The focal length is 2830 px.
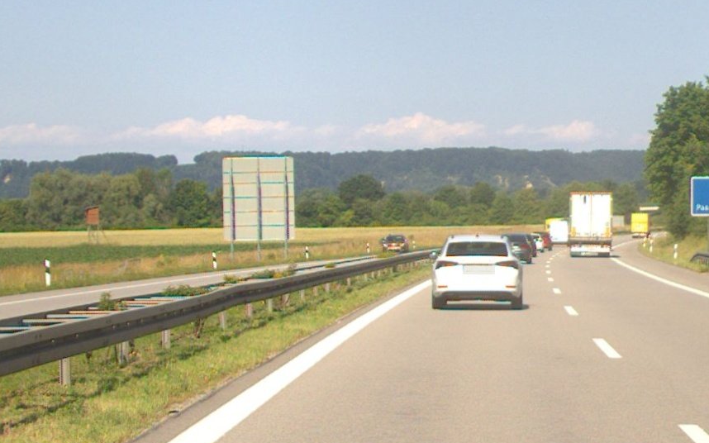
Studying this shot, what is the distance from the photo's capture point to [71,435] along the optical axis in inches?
787

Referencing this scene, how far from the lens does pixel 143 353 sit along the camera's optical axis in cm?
3126

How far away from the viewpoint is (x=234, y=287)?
37860 mm

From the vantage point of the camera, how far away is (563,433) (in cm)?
2125

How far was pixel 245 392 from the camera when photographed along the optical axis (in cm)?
2629

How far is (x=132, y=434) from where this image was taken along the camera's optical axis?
67.3 feet

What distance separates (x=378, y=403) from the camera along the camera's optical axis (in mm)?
24887

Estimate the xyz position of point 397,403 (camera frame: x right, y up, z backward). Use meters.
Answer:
(0.38, -1.58, -24.84)

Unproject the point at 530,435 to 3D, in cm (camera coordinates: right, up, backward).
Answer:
(129, -157, -2075)

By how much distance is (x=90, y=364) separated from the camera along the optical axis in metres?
26.4

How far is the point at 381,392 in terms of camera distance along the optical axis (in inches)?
1034
